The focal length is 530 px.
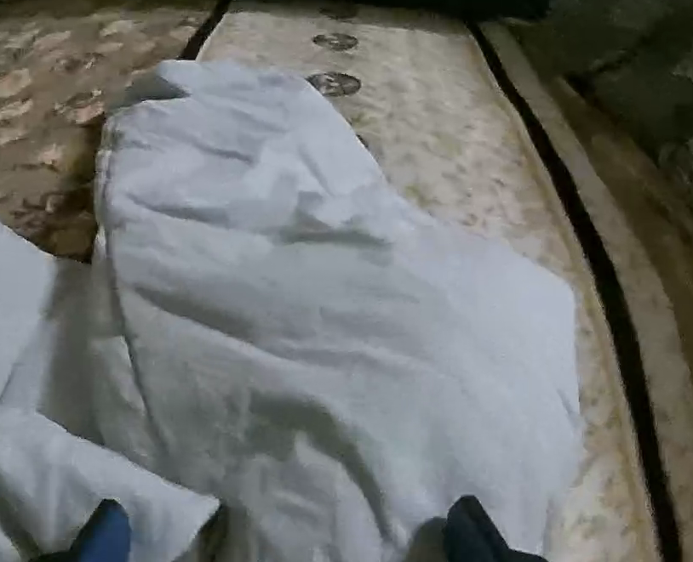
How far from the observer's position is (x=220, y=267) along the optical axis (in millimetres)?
168

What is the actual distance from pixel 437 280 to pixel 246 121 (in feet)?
0.53

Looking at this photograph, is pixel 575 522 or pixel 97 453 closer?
pixel 97 453

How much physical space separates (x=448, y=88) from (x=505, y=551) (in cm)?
42.3

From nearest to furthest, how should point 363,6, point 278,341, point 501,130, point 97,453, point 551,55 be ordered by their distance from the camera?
point 97,453, point 278,341, point 501,130, point 551,55, point 363,6

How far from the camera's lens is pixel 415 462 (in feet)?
0.41

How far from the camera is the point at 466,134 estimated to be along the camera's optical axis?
38.9 cm

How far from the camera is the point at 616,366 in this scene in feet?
0.85

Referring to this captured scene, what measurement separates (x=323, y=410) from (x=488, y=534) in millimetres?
51

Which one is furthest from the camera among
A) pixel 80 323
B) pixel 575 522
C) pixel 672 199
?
pixel 672 199

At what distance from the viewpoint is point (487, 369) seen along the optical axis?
0.498ft

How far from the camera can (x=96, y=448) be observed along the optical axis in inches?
4.64

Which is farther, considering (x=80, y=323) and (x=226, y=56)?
(x=226, y=56)

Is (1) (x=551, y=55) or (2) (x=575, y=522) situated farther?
(1) (x=551, y=55)

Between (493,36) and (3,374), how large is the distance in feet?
2.00

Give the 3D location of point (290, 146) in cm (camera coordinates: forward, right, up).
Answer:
(26.2, -2.7, 6.9)

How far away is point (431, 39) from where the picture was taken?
53.5 cm

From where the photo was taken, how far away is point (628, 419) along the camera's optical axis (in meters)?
0.24

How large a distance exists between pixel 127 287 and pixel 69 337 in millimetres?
45

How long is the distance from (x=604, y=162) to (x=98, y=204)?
1.175ft

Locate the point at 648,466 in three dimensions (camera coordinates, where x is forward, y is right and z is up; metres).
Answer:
(0.224, 0.157, -0.086)

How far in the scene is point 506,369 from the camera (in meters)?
0.15

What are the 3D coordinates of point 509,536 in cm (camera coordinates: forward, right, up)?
(12.4, 4.6, -6.7)
